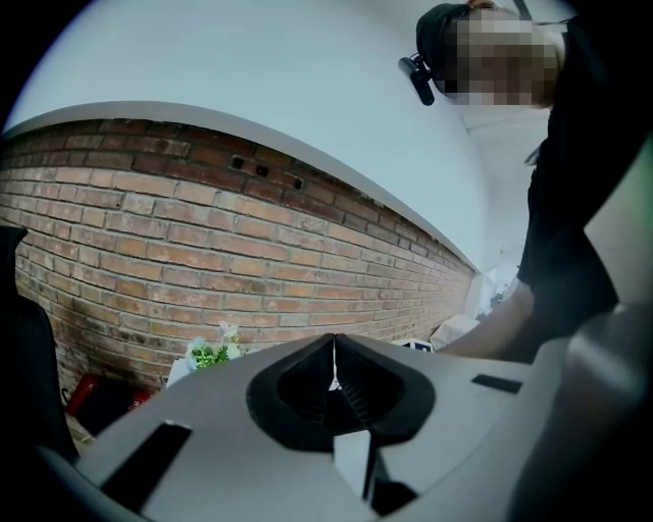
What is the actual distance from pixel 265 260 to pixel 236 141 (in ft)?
1.24

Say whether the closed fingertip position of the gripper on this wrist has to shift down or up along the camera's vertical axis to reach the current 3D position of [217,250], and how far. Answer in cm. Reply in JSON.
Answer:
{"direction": "up", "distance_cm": 7.9}

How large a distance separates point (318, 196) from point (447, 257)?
4.278 feet

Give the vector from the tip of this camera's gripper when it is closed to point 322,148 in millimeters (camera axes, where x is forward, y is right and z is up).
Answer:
(234, -20, 338)

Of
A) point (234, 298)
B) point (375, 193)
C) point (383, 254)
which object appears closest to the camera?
point (234, 298)

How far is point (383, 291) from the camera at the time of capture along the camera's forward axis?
0.76 meters

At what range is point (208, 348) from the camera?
304 millimetres

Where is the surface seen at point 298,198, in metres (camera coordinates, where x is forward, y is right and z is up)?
(0.478, -0.095, 0.200)

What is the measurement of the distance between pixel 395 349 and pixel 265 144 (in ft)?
1.64

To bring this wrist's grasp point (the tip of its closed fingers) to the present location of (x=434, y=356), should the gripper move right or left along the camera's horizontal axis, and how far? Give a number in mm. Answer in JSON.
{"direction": "right", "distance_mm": 49}

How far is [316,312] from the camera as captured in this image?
0.58 m

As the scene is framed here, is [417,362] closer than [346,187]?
Yes

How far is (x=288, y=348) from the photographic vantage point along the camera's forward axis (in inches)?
3.42

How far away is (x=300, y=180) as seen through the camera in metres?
0.47

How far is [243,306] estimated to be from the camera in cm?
44.0

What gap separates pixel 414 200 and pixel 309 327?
674 mm

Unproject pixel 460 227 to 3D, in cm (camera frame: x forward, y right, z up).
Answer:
(93.9, 100.7, 23.8)

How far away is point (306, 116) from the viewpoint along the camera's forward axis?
11.99 inches

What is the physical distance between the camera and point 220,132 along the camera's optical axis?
1.041 feet

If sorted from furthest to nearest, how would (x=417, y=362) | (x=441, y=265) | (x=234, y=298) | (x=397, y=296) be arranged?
(x=441, y=265) → (x=397, y=296) → (x=234, y=298) → (x=417, y=362)

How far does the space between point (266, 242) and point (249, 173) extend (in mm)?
213

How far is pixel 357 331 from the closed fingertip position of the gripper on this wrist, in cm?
69.5

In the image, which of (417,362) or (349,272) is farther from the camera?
(349,272)

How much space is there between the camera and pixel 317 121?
0.32 metres

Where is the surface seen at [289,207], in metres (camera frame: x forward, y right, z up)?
(0.468, -0.122, 0.165)

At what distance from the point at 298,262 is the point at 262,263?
0.12 meters

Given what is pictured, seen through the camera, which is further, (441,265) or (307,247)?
(441,265)
